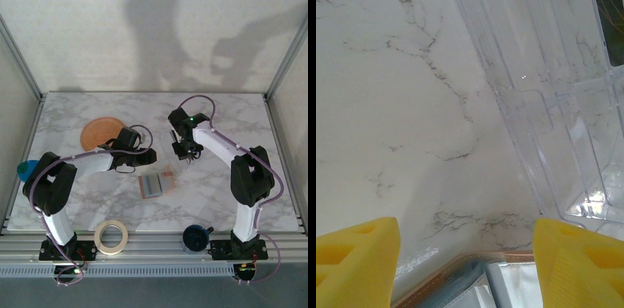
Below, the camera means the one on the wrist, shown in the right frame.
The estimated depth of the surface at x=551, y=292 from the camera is 7.8 centimetres.
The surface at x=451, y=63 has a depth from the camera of 14.2 centimetres.
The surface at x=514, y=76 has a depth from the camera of 16.9 centimetres.
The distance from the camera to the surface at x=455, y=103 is 14.5 centimetres.
